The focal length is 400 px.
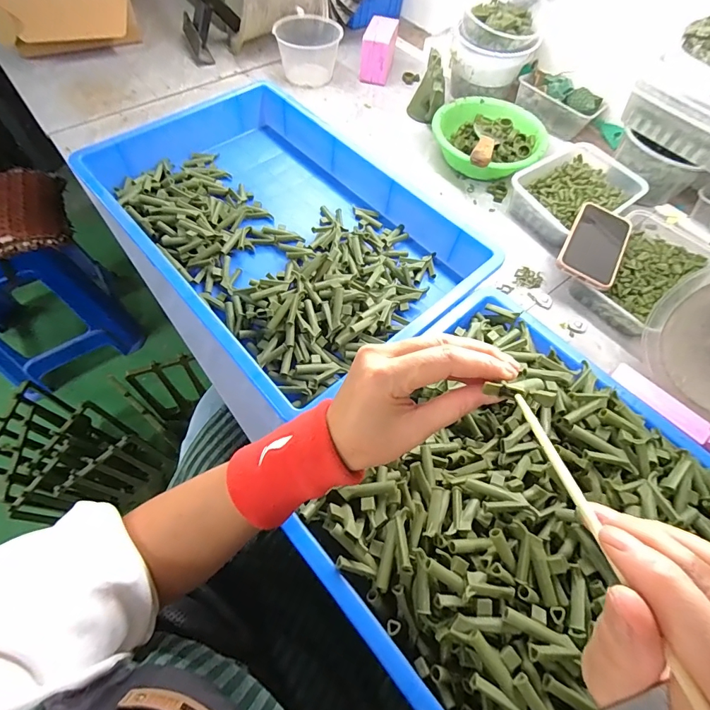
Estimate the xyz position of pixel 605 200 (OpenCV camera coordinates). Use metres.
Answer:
(0.418, -0.259, 0.666)

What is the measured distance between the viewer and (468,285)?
1.689 ft

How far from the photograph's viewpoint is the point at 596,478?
0.398 meters

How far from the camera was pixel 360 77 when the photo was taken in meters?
0.858

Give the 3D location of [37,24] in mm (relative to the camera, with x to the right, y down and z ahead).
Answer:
(-650, -677, 760)

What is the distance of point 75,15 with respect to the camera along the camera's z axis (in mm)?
809

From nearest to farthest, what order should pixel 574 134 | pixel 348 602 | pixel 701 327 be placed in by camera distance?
pixel 348 602
pixel 701 327
pixel 574 134

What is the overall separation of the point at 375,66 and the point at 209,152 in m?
0.421

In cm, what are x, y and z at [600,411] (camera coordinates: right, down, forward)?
(24.9, 5.7, 41.4)

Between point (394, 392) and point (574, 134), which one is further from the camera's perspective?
point (574, 134)

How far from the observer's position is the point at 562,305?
60.2 centimetres

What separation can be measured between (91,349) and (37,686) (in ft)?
4.078

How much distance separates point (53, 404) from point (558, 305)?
1.454m

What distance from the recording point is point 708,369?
0.537m

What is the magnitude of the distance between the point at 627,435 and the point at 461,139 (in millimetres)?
603

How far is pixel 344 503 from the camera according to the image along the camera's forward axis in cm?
37.9

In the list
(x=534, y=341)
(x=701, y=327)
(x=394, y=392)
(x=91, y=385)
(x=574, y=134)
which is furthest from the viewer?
(x=91, y=385)

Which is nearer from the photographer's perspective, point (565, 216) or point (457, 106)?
point (565, 216)

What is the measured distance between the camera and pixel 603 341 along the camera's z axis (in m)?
0.579

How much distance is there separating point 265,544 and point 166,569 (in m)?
0.274

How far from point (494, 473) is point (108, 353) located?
51.13 inches

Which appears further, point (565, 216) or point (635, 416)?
point (565, 216)

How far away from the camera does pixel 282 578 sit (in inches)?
21.07
